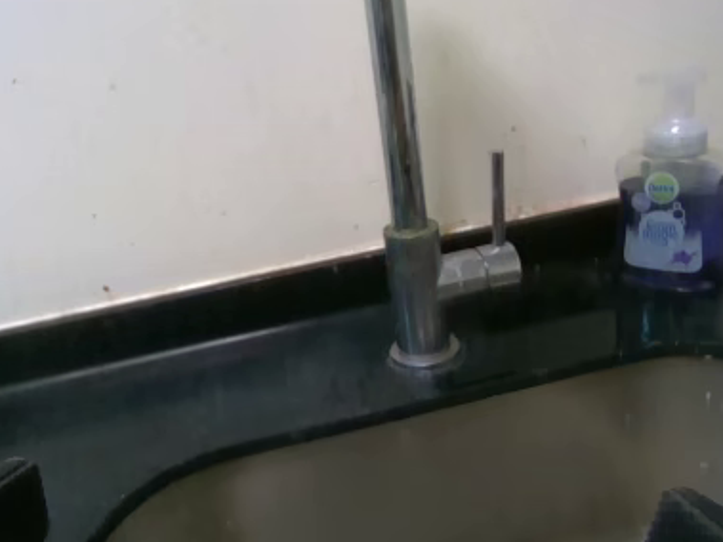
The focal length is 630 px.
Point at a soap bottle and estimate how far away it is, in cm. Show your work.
Pixel: (674, 176)
Opposite edges: (676, 73), (676, 289)
Apparent span = 289 - 73 = 216 px
Actual span: about 16.9 cm
Depth = focal length * actual span / apparent span = 630 * 16.9 / 216 = 49.3 cm
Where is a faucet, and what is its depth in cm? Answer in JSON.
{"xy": [432, 277], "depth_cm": 42.4}
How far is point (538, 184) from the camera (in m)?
0.549
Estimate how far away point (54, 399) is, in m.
0.471
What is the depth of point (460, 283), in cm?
43.1
